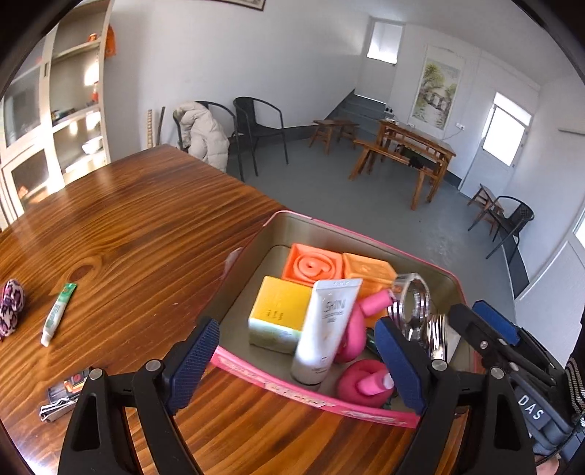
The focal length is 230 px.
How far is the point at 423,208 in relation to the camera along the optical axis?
2271mm

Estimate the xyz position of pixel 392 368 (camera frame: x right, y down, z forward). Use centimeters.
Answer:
(4.3, 4.9, 8.5)

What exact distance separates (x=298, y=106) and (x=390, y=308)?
10.857 ft

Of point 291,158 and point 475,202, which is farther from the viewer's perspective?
point 475,202

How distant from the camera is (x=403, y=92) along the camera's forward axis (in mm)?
2941

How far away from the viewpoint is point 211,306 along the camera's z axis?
16.7cm

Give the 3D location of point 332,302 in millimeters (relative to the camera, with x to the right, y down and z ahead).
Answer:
(25, 30, 146)

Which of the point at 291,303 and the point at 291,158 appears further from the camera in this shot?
the point at 291,158

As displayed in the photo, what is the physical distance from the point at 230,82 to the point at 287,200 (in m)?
1.426

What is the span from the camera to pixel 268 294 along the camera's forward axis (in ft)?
0.587

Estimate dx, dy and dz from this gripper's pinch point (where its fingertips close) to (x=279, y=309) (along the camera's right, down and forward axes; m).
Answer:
(-0.012, 0.005, 0.039)

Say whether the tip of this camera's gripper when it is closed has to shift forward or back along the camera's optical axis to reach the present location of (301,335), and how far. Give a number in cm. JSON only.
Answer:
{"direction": "forward", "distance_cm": 2.1}

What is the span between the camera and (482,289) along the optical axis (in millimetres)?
1480

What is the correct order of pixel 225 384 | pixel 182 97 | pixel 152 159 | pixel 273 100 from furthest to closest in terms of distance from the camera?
1. pixel 273 100
2. pixel 182 97
3. pixel 152 159
4. pixel 225 384

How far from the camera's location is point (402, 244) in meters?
1.677

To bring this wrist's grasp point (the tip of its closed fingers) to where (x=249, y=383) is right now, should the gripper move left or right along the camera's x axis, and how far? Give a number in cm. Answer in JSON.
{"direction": "left", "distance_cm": 4.0}

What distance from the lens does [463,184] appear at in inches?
121.52

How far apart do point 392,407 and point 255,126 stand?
2.486m

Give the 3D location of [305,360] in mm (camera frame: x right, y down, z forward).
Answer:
(7, 74, 151)

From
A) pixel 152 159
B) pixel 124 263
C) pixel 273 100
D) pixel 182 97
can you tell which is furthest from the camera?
pixel 273 100

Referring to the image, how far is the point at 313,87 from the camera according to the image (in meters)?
2.634

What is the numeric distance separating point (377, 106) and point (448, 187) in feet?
6.548

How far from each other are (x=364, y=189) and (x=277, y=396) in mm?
2362

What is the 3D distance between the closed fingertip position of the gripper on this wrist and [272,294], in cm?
5.2

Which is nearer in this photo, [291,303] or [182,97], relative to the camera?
[291,303]

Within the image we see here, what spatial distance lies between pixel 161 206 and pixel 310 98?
10.953ft

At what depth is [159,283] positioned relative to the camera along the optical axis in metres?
0.229
